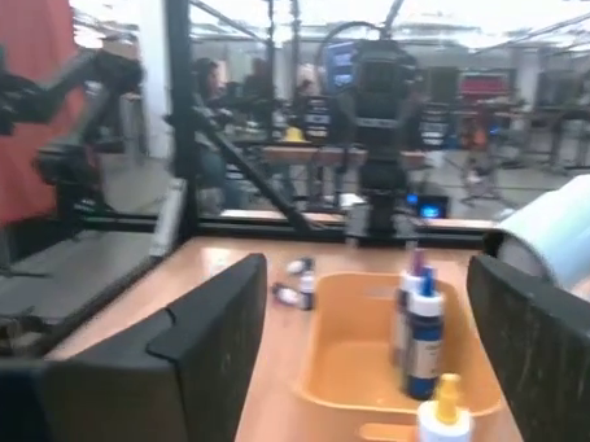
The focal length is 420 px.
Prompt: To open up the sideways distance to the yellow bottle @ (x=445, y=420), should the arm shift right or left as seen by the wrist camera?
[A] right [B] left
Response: [B]

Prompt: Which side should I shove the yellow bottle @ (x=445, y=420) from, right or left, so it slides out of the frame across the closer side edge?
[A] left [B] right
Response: [A]

